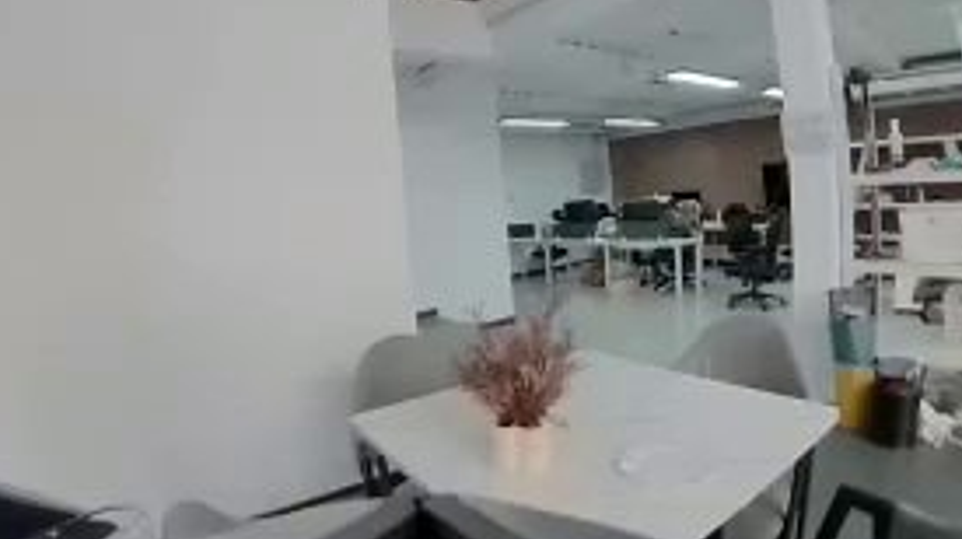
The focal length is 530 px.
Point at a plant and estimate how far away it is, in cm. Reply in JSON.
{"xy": [519, 376], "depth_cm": 76.0}
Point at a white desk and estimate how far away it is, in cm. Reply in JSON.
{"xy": [652, 442], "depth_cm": 82.6}
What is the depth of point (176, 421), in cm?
145.6
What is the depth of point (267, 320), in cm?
165.4
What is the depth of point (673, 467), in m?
0.737
